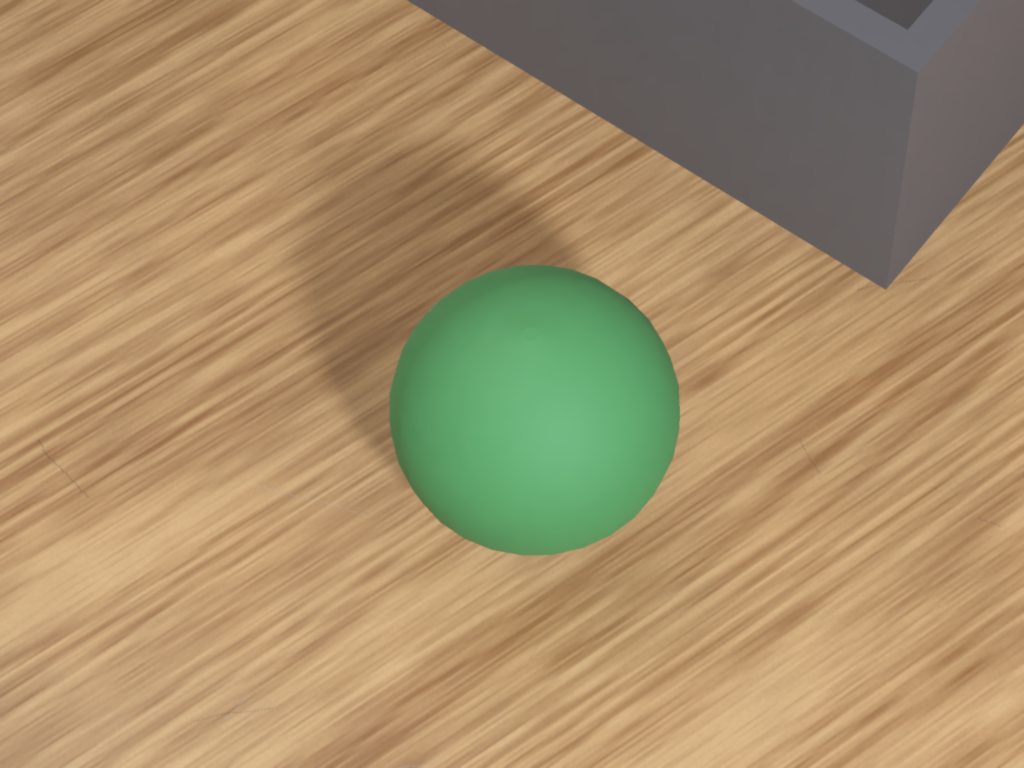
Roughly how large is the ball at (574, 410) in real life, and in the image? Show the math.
True size ≈ 5.6 cm
Edges: (389, 410), (679, 410)
Size in the image = 679 − 389 = 290 px
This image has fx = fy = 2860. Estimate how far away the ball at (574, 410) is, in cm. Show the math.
Distance = focal length × true size ÷ size in the image = 2860 × 5.6 ÷ 290 = 55.2 cm
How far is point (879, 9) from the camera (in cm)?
63.6
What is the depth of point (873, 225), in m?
0.586
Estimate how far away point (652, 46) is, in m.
0.591
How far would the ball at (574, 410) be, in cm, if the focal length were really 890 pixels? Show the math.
Distance = focal length × true size ÷ size in the image = 890 × 5.6 ÷ 290 = 17.2 cm
